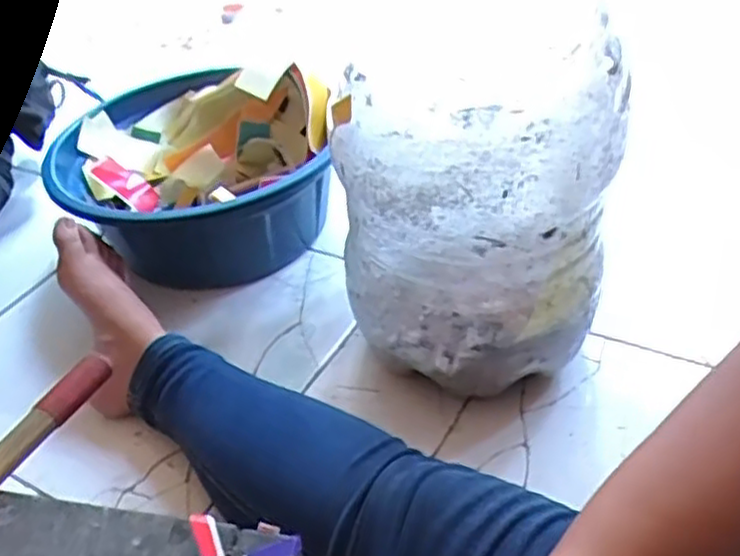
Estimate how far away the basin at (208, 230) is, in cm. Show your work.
Edge pixels: (40, 174), (330, 174)
True span ~ 37.0 cm
Apparent span = 330 - 40 = 290 px
Focal length ~ 730 px
Distance = focal length * true span / apparent span = 730 * 37.0 / 290 = 93.1 cm
